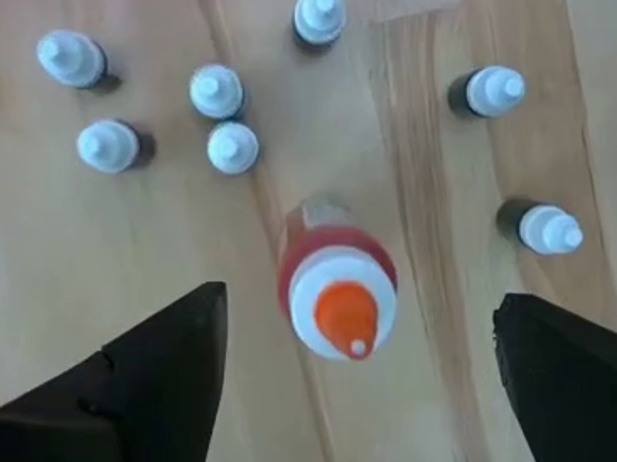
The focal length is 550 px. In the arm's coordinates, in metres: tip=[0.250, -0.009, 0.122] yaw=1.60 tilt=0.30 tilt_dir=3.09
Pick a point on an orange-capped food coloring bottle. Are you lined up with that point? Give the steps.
Orange-capped food coloring bottle: pixel (338, 270)
Where the gripper would land: (359, 290)
Gap right in the image ≈ -0.005 m
Gap up in the image ≈ 0.004 m
Image right, in the arm's axes = (cos(yaw), sin(yaw)) = (cos(1.60), sin(1.60)) = (-0.029, 1.000)
Image up, in the arm's axes = (-sin(yaw), cos(yaw)) = (-1.000, -0.029)
Move = gap right × image right + gap up × image up = -0.005 × (-0.029, 1.000) + 0.004 × (-1.000, -0.029) = (-0.004, -0.005) m
Goal = tip + move = (0.250, -0.009) + (-0.004, -0.005) = (0.246, -0.014) m
Distance to move = √((-0.004)² + (-0.005)²) = 0.006 m
Lined up (within 0.02 m)? 0.006 < 0.02, so yes
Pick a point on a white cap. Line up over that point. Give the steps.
White cap: pixel (552, 233)
Where the gripper would land: (359, 290)
Gap right in the image ≈ 0.075 m
Gap up in the image ≈ 0.008 m
Image right, in the arm's axes = (cos(yaw), sin(yaw)) = (cos(1.60), sin(1.60)) = (-0.029, 1.000)
Image up, in the arm's axes = (-sin(yaw), cos(yaw)) = (-1.000, -0.029)
Move = gap right × image right + gap up × image up = 0.075 × (-0.029, 1.000) + 0.008 × (-1.000, -0.029) = (-0.010, 0.075) m
Goal = tip + move = (0.250, -0.009) + (-0.010, 0.075) = (0.240, 0.066) m
Distance to move = √((-0.010)² + 0.075²) = 0.076 m
Lined up to begin with (within 0.02 m)? 0.076 ≥ 0.02, so no
